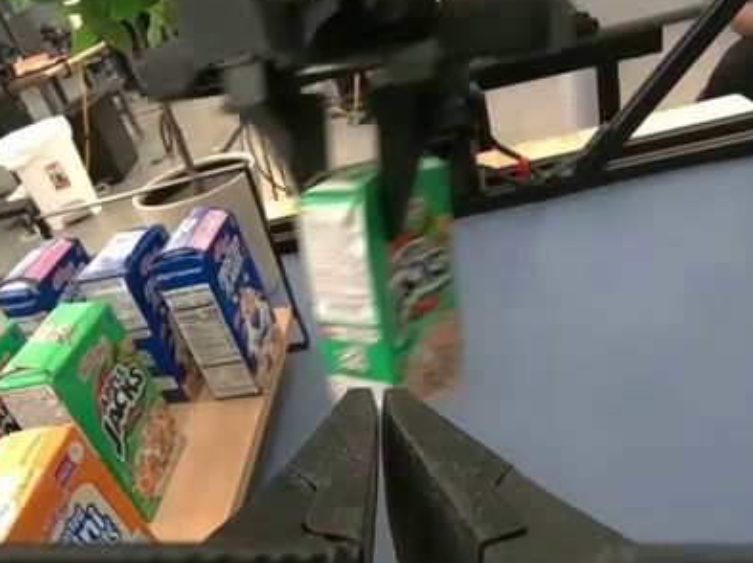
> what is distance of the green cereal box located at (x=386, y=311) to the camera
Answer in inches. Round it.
The camera is 11 in from the green cereal box located at (x=386, y=311).
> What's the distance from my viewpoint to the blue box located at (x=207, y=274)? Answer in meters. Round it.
The blue box located at (x=207, y=274) sits about 0.40 m away.
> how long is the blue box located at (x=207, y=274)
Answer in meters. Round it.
I make the blue box located at (x=207, y=274) about 0.13 m.
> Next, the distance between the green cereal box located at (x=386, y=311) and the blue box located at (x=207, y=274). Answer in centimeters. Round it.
Around 16 cm, point to point.
